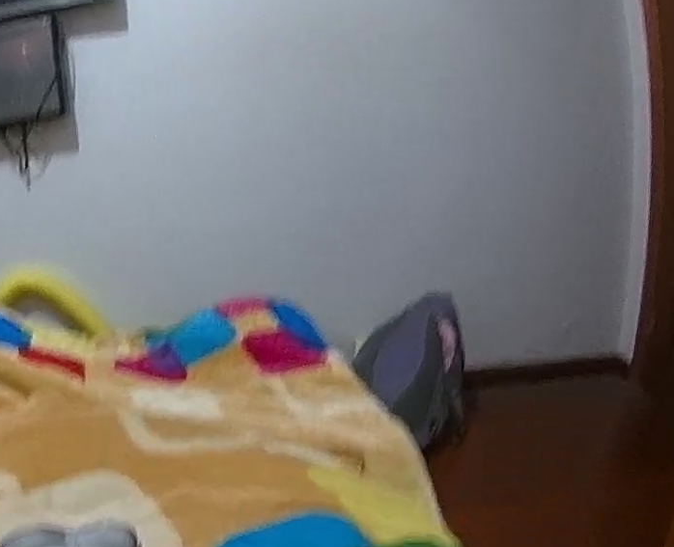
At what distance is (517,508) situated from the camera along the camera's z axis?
4.457 ft

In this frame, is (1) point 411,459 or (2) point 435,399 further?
(2) point 435,399

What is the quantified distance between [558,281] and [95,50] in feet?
5.26

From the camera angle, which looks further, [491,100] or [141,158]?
[491,100]

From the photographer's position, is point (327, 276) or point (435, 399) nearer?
point (435, 399)

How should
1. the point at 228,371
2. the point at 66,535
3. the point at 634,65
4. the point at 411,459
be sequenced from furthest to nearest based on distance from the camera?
the point at 634,65
the point at 228,371
the point at 411,459
the point at 66,535

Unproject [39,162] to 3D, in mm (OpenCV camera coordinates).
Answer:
(-771, -333, 1455)

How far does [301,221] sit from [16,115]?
824 mm

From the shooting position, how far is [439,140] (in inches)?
69.30

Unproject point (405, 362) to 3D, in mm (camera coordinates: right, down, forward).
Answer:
(184, 230, 1590)

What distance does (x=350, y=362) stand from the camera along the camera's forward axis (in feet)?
5.88

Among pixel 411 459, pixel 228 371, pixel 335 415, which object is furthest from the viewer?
pixel 228 371

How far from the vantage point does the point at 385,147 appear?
5.636 feet

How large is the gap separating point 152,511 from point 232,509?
0.06 meters

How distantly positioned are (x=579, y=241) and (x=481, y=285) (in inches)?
16.93

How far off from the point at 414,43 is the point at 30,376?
56.07 inches

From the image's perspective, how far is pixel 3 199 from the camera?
56.82 inches

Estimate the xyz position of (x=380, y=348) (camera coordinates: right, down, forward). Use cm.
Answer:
(12.3, 20.5, 166.3)

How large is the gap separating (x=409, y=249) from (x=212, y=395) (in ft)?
3.61

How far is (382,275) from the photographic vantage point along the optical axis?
1.81 m

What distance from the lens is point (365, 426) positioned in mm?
721

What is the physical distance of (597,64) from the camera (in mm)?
1857

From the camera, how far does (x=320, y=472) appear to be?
48.0cm
